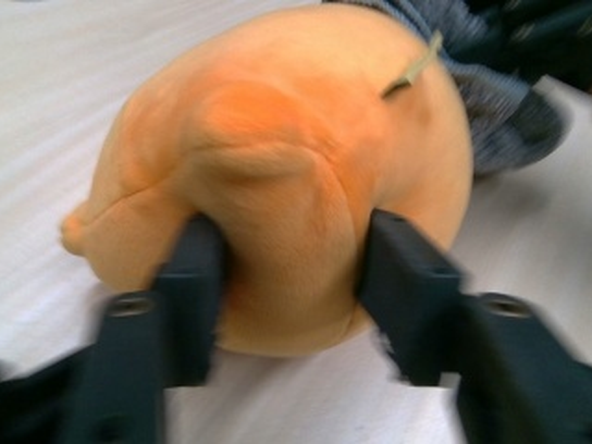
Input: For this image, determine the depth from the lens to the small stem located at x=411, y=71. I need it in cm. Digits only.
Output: 10.1
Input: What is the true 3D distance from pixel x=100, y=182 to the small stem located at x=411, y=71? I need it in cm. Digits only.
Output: 9.0
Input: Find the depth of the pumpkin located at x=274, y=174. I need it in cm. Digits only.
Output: 8.4
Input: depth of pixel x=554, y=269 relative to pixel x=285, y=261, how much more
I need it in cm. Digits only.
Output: 13.3
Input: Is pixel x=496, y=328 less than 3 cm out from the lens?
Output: No
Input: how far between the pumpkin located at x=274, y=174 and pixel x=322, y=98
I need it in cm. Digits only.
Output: 2.1
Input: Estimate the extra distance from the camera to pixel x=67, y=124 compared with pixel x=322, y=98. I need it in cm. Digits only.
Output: 11.8
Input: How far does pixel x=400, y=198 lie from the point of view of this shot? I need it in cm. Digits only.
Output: 10.9
